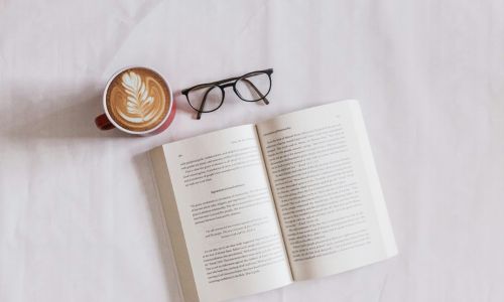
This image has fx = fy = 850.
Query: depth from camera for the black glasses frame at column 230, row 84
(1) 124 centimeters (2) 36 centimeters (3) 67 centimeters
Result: 1
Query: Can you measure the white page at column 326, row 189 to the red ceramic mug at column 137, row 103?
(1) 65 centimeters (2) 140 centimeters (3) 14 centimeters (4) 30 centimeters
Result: 4
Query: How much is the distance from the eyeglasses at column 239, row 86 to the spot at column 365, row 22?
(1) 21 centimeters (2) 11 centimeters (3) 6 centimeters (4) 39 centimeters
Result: 1
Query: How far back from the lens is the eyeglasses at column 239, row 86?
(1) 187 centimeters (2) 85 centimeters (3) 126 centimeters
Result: 3
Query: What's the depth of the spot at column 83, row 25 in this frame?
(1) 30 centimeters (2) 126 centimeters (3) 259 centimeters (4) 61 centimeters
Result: 2
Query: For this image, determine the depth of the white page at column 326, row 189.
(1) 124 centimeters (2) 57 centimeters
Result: 1
